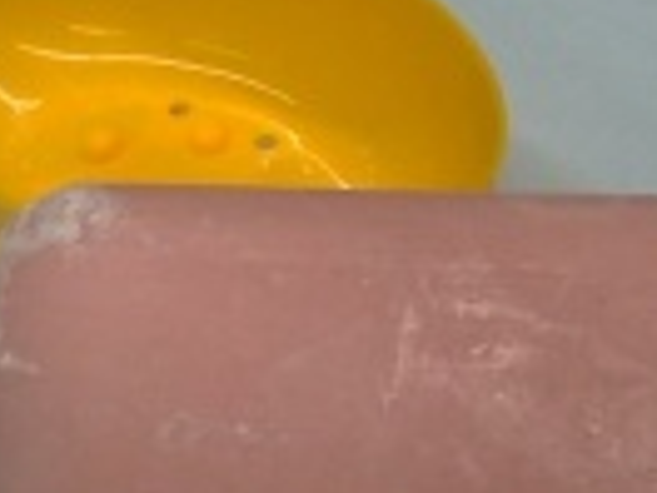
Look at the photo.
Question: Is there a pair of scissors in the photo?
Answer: No, there are no scissors in the photo.

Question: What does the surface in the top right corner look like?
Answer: A plain, pale grey surface

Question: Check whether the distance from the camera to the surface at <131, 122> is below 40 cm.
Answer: Yes.

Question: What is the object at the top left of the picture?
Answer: A shiny yellow dish with small holes

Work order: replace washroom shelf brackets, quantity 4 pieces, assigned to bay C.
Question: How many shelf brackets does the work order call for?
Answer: The work order calls for 4 pieces.

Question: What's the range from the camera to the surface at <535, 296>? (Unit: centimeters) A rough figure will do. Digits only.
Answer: 8

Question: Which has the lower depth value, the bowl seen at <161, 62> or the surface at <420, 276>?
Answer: surface at <420, 276>

